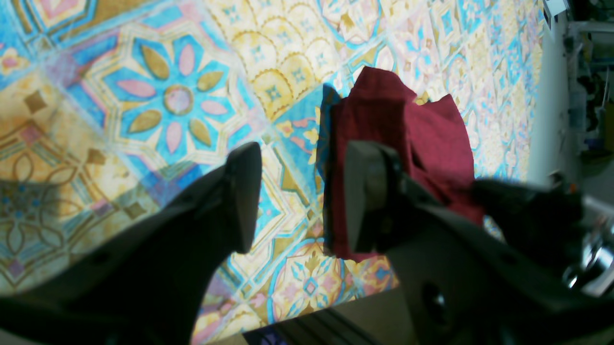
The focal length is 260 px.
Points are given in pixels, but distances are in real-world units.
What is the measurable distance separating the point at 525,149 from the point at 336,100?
666 mm

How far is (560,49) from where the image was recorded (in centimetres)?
83.2

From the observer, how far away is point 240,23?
0.173 meters

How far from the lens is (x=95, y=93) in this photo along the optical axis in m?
0.129

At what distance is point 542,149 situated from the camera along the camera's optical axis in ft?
2.513

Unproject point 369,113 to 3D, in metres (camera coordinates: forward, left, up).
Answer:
(0.206, -0.046, 0.049)

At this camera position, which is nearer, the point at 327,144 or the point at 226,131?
the point at 226,131

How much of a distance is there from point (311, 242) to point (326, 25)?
18.5 cm

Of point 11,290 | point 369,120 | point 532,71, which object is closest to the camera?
point 11,290

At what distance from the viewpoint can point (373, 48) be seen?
10.23 inches

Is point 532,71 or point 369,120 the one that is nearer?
point 369,120

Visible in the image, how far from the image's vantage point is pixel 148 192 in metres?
0.146

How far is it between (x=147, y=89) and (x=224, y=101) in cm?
4.3

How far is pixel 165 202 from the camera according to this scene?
0.152 m

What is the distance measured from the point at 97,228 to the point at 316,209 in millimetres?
147

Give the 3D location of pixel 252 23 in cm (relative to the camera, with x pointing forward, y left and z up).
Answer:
(17.8, 4.1, 10.4)

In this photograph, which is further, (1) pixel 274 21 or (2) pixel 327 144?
(2) pixel 327 144

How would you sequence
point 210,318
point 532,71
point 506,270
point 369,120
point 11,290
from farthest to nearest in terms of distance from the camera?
point 532,71 > point 369,120 > point 210,318 > point 11,290 > point 506,270

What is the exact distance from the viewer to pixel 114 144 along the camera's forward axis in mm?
135

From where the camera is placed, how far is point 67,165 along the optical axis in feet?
0.407

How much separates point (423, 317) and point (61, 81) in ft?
0.588

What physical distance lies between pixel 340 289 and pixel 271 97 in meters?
0.187

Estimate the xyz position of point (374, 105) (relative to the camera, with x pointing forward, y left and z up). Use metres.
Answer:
(0.204, -0.049, 0.055)
